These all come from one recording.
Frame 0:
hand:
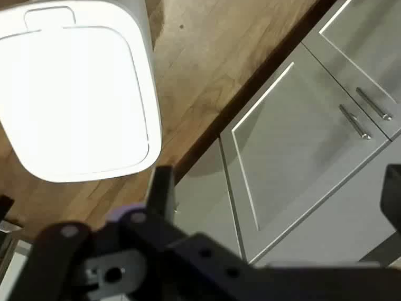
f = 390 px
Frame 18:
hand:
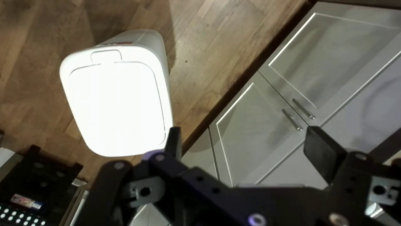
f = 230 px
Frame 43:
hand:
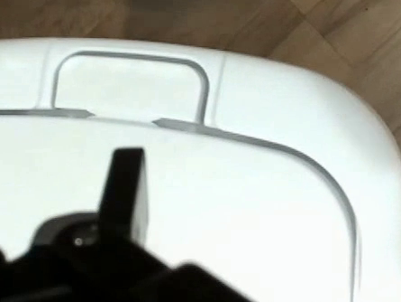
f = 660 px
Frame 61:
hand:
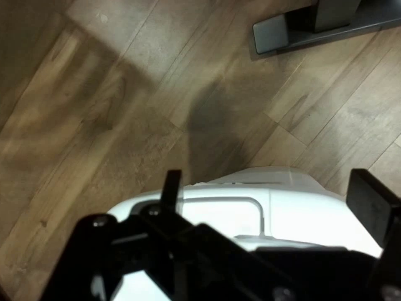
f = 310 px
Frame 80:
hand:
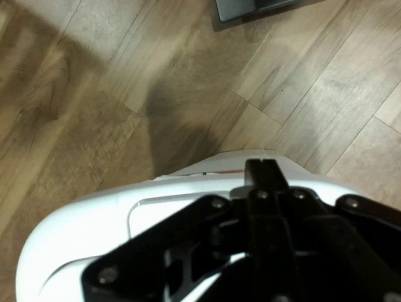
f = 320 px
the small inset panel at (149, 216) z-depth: 0.235 m
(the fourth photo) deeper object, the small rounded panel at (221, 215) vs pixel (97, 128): pixel (97, 128)
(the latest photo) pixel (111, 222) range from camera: 0.241 m
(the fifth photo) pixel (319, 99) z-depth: 0.753 m
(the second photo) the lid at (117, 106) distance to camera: 0.752 m
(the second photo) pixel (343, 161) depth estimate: 0.116 m
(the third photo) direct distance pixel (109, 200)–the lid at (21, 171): 0.258 m
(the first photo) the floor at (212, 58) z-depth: 1.350 m
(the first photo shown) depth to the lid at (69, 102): 0.781 m
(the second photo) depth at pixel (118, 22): 1.169 m
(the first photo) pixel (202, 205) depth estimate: 1.235 m
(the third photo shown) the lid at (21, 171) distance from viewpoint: 0.376 m
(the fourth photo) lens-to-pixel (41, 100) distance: 1.072 m
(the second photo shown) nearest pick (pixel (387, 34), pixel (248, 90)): pixel (387, 34)
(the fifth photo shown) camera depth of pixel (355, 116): 0.740 m
